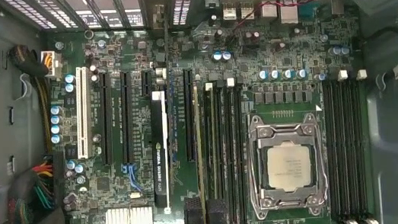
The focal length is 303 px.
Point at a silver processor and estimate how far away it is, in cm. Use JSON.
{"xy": [288, 165], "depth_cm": 29.7}
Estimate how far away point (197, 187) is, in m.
0.30
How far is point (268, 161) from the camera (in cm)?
29.7
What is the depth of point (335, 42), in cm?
31.7
